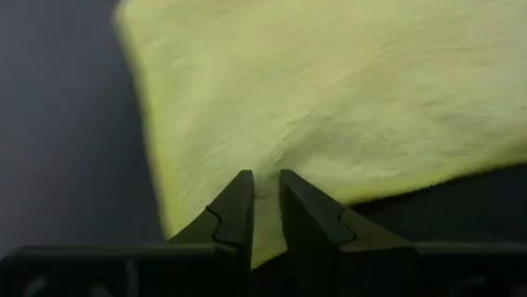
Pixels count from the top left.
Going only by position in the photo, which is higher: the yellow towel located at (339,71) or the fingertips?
the yellow towel located at (339,71)
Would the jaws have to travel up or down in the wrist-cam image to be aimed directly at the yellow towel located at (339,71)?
up
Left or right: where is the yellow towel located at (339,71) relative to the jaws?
right
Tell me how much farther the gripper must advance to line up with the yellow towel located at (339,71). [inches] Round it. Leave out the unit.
1
